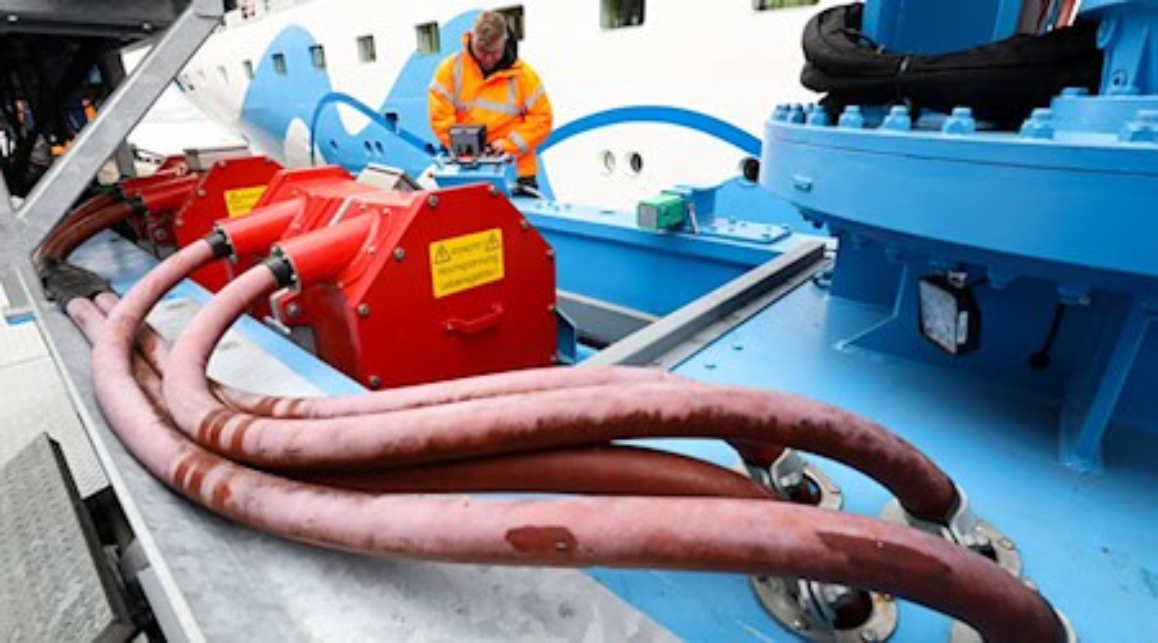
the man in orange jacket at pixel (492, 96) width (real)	61 centimeters
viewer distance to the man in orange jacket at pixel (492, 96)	381 centimeters
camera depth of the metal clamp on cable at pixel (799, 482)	100 centimeters
